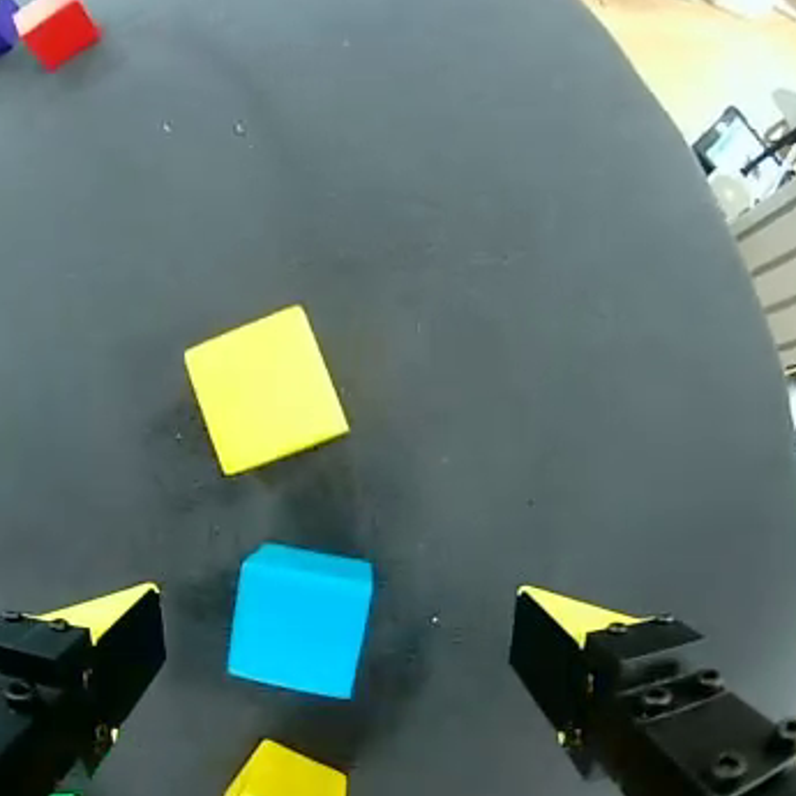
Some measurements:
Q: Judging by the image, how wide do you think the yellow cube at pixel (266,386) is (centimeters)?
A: Around 3 cm
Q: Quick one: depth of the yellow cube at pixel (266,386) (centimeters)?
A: Around 11 cm
